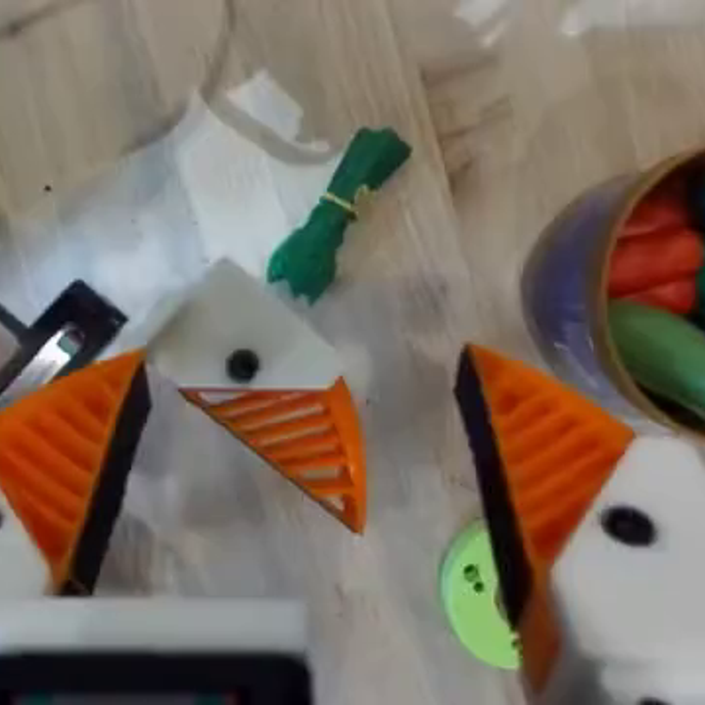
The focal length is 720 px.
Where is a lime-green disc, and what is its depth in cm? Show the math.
Position in the image: (470, 574)
Edges: (456, 539), (492, 665)
Size in pixels = √((492 - 456)² + (665 - 539)²) = 131 px
True size ≈ 7.3 cm
Depth = focal length × true size / size in pixels = 720 × 7.3 / 131 = 40.1 cm
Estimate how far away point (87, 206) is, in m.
0.382
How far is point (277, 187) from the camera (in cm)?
38.8
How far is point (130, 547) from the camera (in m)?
0.399
